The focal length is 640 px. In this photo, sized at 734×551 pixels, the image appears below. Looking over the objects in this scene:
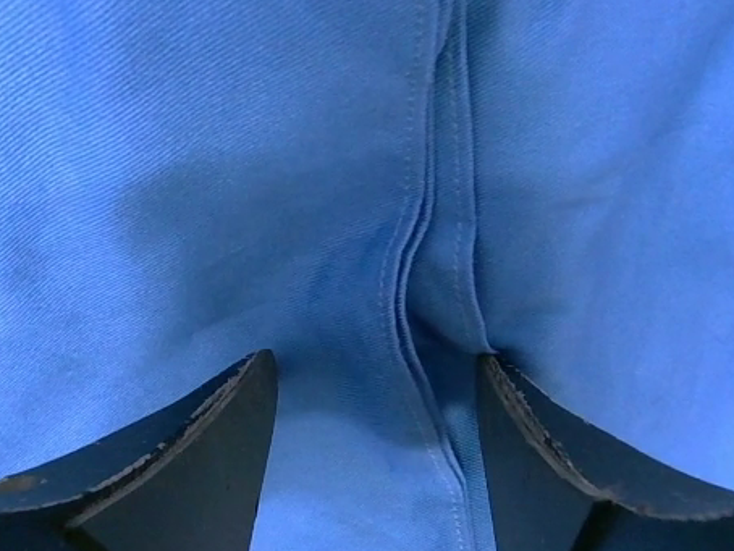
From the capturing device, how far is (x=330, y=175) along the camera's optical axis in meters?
0.126

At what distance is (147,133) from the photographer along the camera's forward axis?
0.114 metres

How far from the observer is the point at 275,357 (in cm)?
14.8

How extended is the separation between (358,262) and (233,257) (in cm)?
2.6

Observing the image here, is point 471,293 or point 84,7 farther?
point 471,293

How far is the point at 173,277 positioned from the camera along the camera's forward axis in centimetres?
13.2

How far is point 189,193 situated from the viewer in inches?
4.82

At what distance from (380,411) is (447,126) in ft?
0.228

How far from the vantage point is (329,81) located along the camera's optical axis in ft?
0.378

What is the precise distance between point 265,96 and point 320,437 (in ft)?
0.273

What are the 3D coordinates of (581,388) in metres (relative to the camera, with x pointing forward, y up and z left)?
(0.170, -0.031, -0.059)

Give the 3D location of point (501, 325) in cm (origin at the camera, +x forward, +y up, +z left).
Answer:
(15.2, -1.2, -3.3)

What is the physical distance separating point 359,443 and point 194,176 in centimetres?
7.7

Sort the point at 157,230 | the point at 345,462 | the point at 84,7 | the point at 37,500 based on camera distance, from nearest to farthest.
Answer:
the point at 37,500 < the point at 84,7 < the point at 157,230 < the point at 345,462

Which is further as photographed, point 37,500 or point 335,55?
point 335,55

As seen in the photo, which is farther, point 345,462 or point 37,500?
point 345,462

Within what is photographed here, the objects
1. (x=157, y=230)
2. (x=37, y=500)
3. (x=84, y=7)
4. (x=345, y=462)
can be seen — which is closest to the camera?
(x=37, y=500)

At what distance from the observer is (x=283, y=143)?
4.70 inches

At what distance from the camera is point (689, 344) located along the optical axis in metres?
0.181

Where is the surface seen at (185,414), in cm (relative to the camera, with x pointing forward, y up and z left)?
(10.3, -2.2, 2.9)

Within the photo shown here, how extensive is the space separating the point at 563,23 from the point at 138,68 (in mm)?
78

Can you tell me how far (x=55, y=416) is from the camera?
0.471 feet

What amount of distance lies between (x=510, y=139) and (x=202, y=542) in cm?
9.3
